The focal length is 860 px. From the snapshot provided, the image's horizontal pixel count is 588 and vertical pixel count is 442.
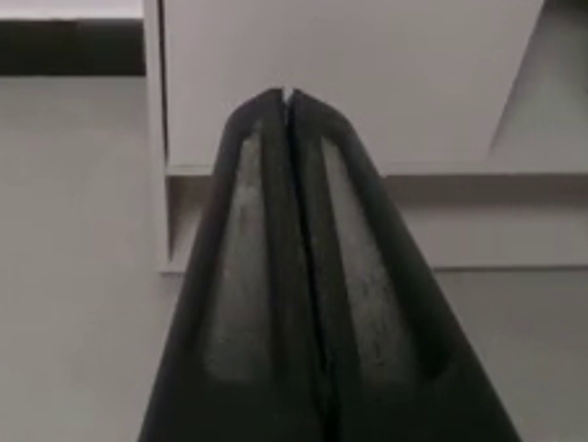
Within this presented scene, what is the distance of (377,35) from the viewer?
451mm

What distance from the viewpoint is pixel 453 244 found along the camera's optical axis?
2.131 feet

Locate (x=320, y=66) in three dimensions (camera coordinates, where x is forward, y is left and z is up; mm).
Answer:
(464, -12, 85)

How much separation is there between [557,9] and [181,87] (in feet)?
1.067

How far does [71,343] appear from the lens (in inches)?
22.59

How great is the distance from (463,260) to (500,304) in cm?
4.1

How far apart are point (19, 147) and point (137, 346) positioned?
199 mm

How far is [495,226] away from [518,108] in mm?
113

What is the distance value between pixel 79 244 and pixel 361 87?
258 mm

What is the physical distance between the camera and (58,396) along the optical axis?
55.3 centimetres

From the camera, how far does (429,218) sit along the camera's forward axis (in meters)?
0.652

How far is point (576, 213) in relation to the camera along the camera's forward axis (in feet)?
2.212

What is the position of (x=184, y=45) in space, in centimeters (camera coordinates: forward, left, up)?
(44.0, 6.0, 9.3)

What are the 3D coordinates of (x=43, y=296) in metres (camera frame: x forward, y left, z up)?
(0.591, 0.180, -0.054)

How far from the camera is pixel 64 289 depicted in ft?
1.957

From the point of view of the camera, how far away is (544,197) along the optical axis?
0.672 m

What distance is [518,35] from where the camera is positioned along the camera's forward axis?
46.5 cm

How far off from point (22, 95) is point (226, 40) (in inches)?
12.09
